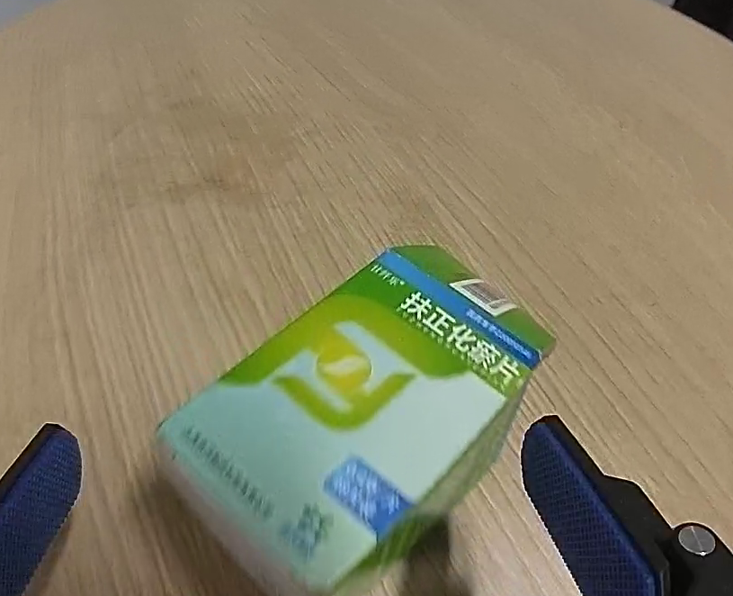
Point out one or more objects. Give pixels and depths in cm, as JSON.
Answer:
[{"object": "green box", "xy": [359, 427], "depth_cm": 10.7}]

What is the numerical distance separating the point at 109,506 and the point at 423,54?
29.6cm

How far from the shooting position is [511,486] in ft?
0.491

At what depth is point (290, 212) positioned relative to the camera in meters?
0.213

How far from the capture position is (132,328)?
171mm

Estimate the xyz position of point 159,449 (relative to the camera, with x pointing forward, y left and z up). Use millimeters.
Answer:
(106, 42, -32)

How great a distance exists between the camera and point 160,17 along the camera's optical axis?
333 millimetres

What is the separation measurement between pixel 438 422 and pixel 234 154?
0.169 metres

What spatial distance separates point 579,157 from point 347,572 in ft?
0.772

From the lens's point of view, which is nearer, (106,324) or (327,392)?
(327,392)

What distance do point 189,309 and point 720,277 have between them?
0.226 m

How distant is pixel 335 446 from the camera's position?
10.4 centimetres

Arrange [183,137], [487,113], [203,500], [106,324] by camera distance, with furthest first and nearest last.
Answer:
[487,113], [183,137], [106,324], [203,500]

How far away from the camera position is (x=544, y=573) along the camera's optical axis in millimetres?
134

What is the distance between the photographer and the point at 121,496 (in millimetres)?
135

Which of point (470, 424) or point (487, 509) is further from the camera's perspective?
point (487, 509)

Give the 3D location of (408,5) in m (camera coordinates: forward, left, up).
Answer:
(0.369, -0.036, 0.215)

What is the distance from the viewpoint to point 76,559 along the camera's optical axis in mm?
121
